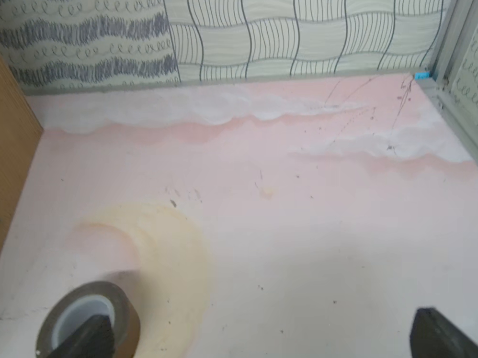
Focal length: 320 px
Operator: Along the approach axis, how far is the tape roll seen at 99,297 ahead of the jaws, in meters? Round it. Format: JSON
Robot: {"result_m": 0.09}
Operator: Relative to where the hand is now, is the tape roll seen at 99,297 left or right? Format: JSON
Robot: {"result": "left"}
